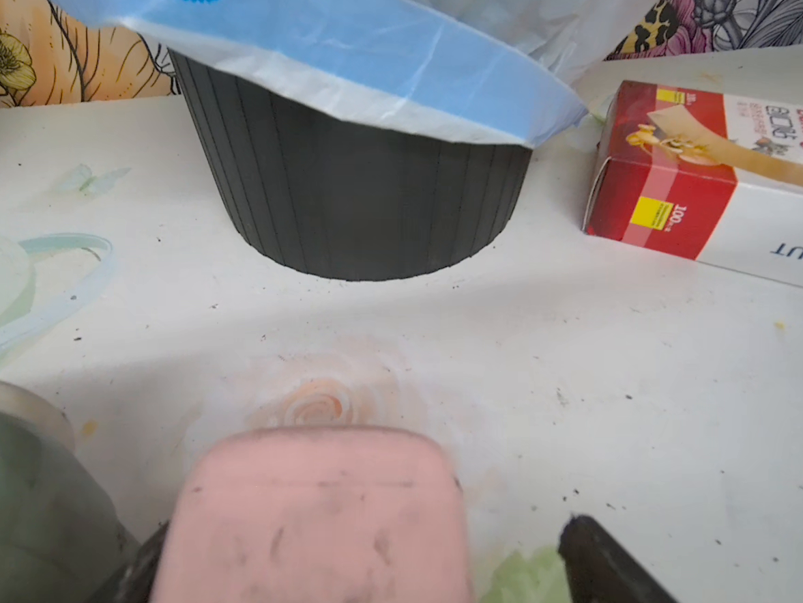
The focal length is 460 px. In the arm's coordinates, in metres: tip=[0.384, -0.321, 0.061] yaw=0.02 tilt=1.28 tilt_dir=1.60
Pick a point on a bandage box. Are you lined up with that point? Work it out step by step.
Bandage box: pixel (764, 189)
Going straight down, the gripper lands at: (384, 547)
Error right in the image ≈ 0.173 m
Error up in the image ≈ 0.145 m
Image right, in the arm's axes = (cos(yaw), sin(yaw)) = (cos(0.02), sin(0.02)) = (1.000, 0.020)
Image up, in the arm's axes = (-sin(yaw), cos(yaw)) = (-0.020, 1.000)
Move = error right * image right + error up * image up = 0.173 * (1.000, 0.020) + 0.145 * (-0.020, 1.000) = (0.170, 0.148) m
Target = tip + move = (0.384, -0.321) + (0.170, 0.148) = (0.554, -0.173) m
Distance to move = sqrt(0.170^2 + 0.148^2) = 0.225 m
Lined up (within 0.02 m)? 0.225 >= 0.02, so no
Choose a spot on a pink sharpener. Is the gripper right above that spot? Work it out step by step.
Pink sharpener: pixel (310, 565)
Going straight down, the gripper lands at: (384, 547)
Error right in the image ≈ -0.010 m
Error up in the image ≈ -0.011 m
Image right, in the arm's axes = (cos(yaw), sin(yaw)) = (cos(0.02), sin(0.02)) = (1.000, 0.020)
Image up, in the arm's axes = (-sin(yaw), cos(yaw)) = (-0.020, 1.000)
Move = error right * image right + error up * image up = -0.010 * (1.000, 0.020) + (-0.011) * (-0.020, 1.000) = (-0.010, -0.011) m
Target = tip + move = (0.384, -0.321) + (-0.010, -0.011) = (0.374, -0.332) m
Distance to move = sqrt((-0.010)^2 + (-0.011)^2) = 0.015 m
Lined up (within 0.02 m)? 0.015 < 0.02, so yes
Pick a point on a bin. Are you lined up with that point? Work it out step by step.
Bin: pixel (358, 196)
Going straight down, the gripper lands at: (384, 547)
Error right in the image ≈ -0.010 m
Error up in the image ≈ 0.132 m
Image right, in the arm's axes = (cos(yaw), sin(yaw)) = (cos(0.02), sin(0.02)) = (1.000, 0.020)
Image up, in the arm's axes = (-sin(yaw), cos(yaw)) = (-0.020, 1.000)
Move = error right * image right + error up * image up = -0.010 * (1.000, 0.020) + 0.132 * (-0.020, 1.000) = (-0.013, 0.132) m
Target = tip + move = (0.384, -0.321) + (-0.013, 0.132) = (0.371, -0.189) m
Distance to move = sqrt((-0.013)^2 + 0.132^2) = 0.133 m
Lined up (within 0.02 m)? 0.133 >= 0.02, so no
